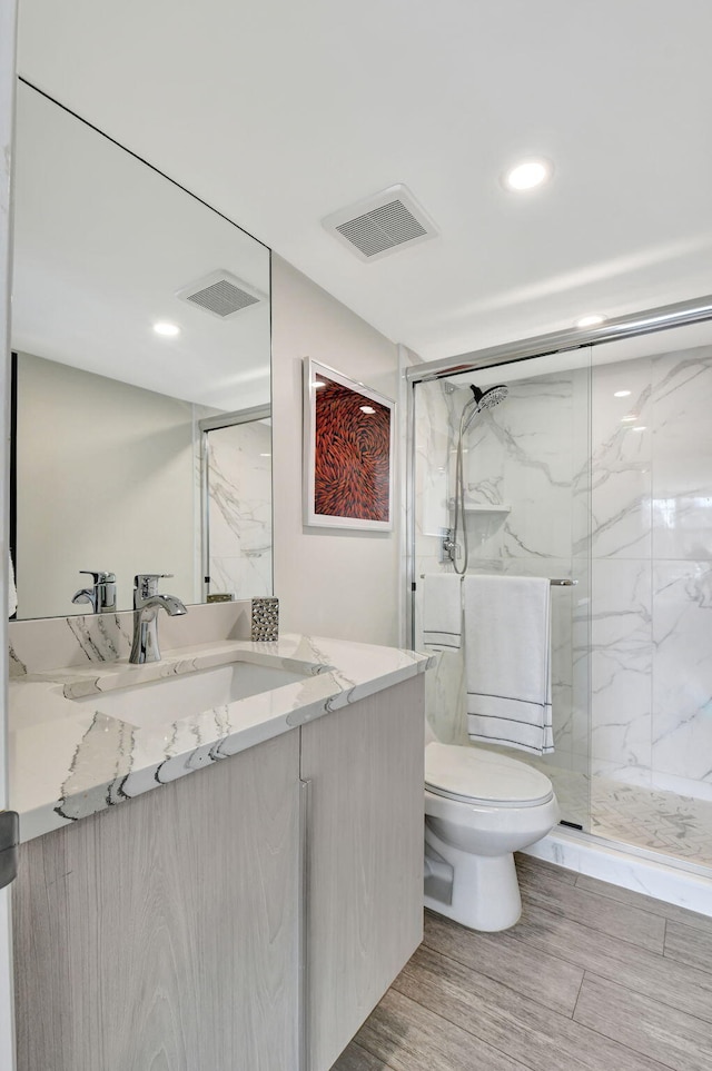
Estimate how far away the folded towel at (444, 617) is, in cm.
221.3
